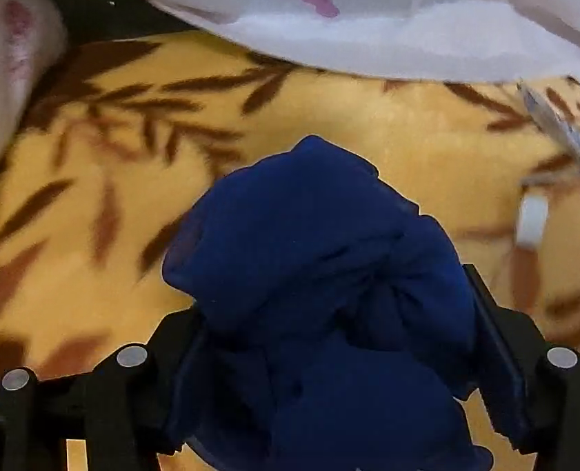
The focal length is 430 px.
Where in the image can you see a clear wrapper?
(574, 138)

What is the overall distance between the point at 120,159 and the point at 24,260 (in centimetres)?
9.8

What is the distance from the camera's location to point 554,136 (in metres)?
0.284

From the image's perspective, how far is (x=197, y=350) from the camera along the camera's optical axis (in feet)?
0.276

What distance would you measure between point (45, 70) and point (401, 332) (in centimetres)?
38.1

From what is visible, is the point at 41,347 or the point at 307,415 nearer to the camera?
the point at 307,415

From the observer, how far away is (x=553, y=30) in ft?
1.029

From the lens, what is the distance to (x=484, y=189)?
26.8 centimetres

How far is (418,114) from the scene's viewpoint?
0.306 metres

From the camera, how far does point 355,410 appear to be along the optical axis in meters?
0.081

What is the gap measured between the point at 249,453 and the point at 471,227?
0.212 metres

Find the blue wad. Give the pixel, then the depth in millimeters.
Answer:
(326,310), 87 millimeters

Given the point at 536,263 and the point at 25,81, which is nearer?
the point at 536,263

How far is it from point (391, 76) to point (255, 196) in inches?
11.08

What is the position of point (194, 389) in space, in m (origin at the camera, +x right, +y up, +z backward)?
(-0.020, -0.031, -0.080)

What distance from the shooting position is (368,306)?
8.8cm

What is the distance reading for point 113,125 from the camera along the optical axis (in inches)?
11.70

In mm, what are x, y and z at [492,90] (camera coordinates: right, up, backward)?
(176, 124, -323)

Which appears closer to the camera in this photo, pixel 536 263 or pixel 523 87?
pixel 536 263
